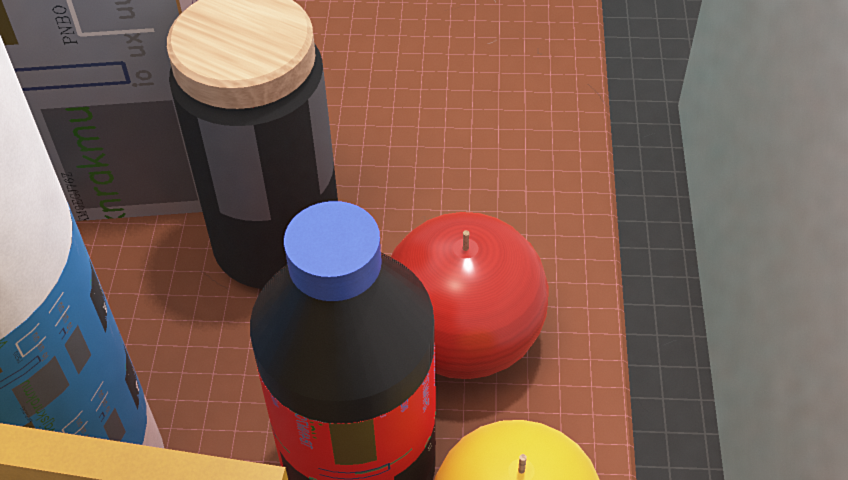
Estimate depth: the jar located at column 251, row 125.
A: 22 centimeters
B: 44 centimeters
C: 88 centimeters
B: 44 centimeters
Give the depth of the bottle located at column 346, row 353 relative to the camera.
A: 81 centimeters
B: 177 centimeters
C: 17 centimeters
D: 37 centimeters
D: 37 centimeters
Distance from the bottle located at column 346, row 353 to the jar located at column 251, row 125?
A: 23 centimeters
B: 12 centimeters
B: 12 centimeters
What's the camera's distance to pixel column 541, row 116?
A: 97 centimeters
B: 37 centimeters
C: 60 centimeters
C: 60 centimeters
Compare the depth of pixel column 540, row 240 and pixel column 35, row 461. Which is farther?
A: pixel column 540, row 240
B: pixel column 35, row 461
A: pixel column 540, row 240
In this picture, how far from the camera is pixel column 293, row 214?
A: 26 centimeters
B: 49 centimeters
C: 178 centimeters
D: 93 centimeters
B: 49 centimeters
